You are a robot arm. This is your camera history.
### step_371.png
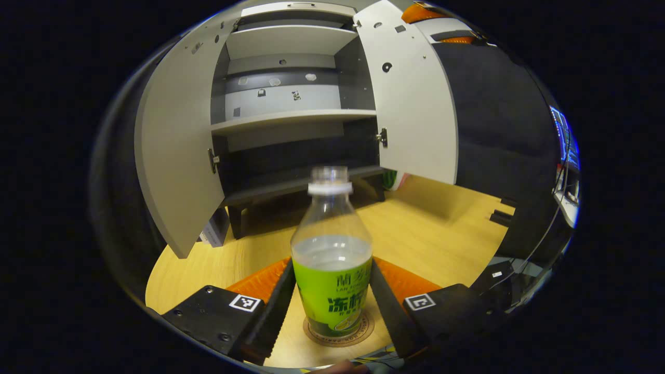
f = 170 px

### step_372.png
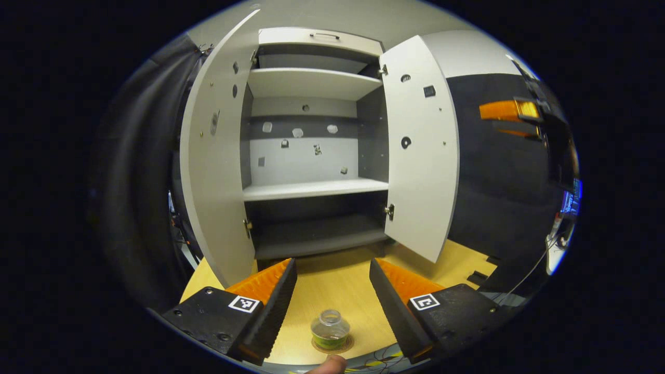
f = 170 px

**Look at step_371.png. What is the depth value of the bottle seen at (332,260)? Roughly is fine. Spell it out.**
Ninety-nine millimetres.

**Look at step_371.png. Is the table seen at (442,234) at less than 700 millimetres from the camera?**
Yes.

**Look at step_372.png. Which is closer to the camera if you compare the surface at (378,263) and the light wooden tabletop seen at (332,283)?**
The surface at (378,263).

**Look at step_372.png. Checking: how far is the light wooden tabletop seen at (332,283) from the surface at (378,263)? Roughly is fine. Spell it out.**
Four hundred thirty-two millimetres.

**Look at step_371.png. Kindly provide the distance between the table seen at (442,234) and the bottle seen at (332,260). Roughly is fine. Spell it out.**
Three hundred sixty-three millimetres.

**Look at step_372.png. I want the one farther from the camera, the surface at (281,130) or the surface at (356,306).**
The surface at (281,130).

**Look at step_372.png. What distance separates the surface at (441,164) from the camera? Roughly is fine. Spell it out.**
Three hundred fourteen millimetres.

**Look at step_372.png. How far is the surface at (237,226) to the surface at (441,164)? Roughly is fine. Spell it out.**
Four hundred eighty-seven millimetres.

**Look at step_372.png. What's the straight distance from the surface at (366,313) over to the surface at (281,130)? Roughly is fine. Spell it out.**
Seven hundred eighty-six millimetres.

